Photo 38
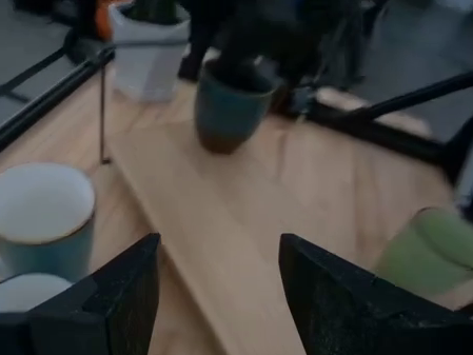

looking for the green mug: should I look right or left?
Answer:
right
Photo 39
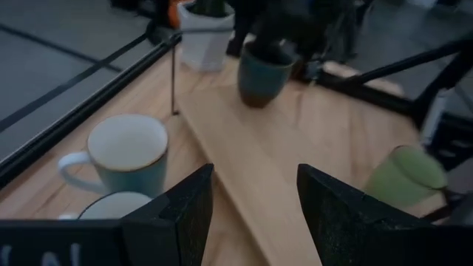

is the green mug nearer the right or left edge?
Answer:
right
